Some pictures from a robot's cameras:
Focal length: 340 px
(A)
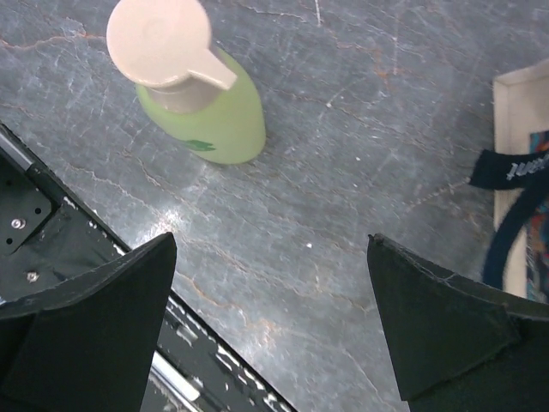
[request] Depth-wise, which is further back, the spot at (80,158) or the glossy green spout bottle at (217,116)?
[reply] the spot at (80,158)
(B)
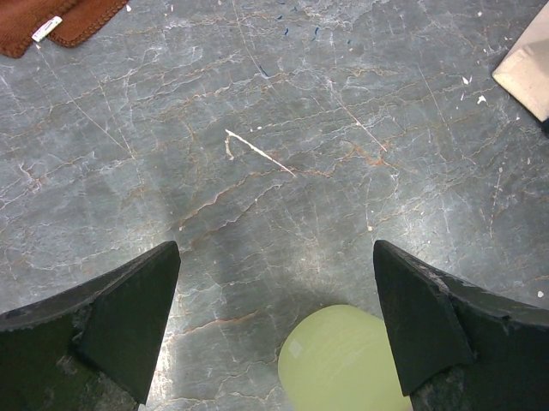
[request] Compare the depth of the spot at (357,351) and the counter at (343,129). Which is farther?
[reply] the counter at (343,129)
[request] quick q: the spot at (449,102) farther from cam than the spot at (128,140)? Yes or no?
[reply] yes
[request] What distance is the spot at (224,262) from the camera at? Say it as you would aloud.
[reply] twenty-six centimetres
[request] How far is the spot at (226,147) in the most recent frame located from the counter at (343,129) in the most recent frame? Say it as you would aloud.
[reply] ten centimetres
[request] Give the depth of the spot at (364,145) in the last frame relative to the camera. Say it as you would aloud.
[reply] thirty centimetres
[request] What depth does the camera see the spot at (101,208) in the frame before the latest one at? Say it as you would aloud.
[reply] thirty-three centimetres
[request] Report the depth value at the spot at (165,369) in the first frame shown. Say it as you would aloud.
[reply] thirty-two centimetres
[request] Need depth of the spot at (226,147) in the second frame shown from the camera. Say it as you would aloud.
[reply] twenty-seven centimetres
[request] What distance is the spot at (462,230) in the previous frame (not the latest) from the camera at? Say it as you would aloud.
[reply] thirty-two centimetres
